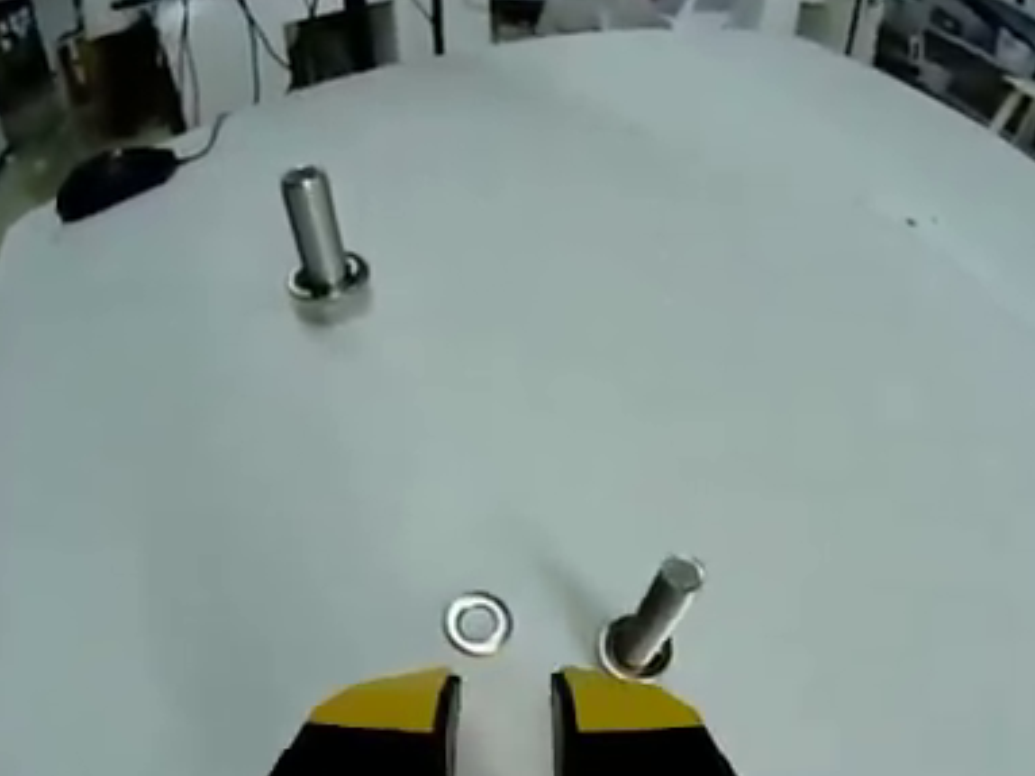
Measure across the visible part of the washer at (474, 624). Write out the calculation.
Real span ≈ 2.0 cm
Edge pixels: (441, 624), (512, 624)
Apparent span = 512 - 441 = 71 px
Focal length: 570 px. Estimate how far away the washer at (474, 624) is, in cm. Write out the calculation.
Depth = focal length * real span / apparent span = 570 * 2.0 / 71 = 16.1 cm
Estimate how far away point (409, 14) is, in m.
1.687
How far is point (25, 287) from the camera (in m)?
0.295
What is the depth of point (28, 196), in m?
2.173
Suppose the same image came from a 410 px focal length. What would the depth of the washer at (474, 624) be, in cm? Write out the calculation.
Depth = focal length * real span / apparent span = 410 * 2.0 / 71 = 11.5 cm
